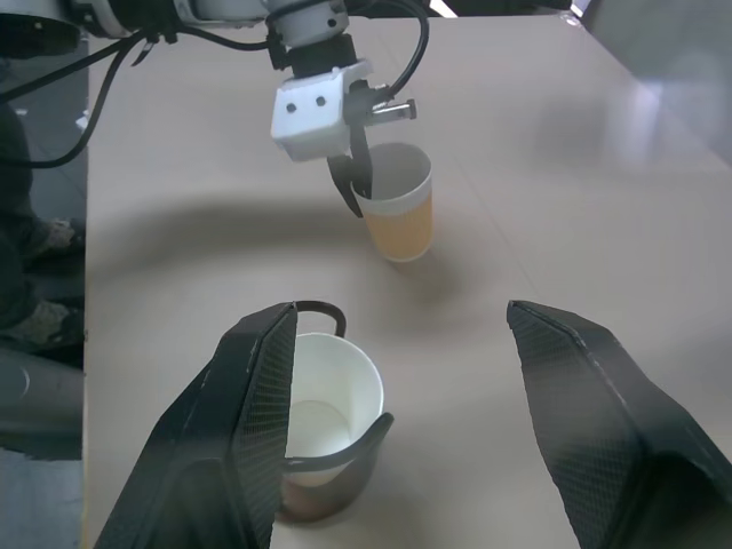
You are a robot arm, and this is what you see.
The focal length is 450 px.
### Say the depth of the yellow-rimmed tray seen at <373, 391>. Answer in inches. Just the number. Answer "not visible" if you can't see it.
not visible

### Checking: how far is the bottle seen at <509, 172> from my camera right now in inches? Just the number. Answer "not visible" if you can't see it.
not visible

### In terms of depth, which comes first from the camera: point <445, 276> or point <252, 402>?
point <252, 402>

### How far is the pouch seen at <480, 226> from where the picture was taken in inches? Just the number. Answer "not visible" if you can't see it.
not visible

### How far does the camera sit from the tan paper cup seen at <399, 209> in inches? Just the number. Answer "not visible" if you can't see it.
14

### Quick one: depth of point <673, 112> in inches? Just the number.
26

